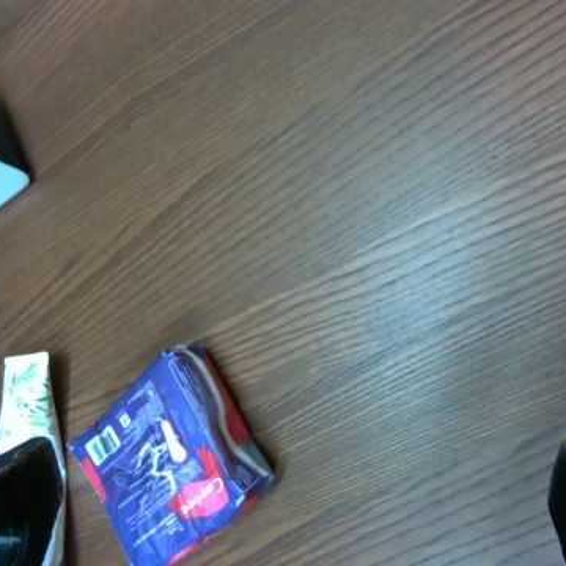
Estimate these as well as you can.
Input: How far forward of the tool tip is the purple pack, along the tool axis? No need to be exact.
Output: 20 centimetres
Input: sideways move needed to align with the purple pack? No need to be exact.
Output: left by 10 centimetres
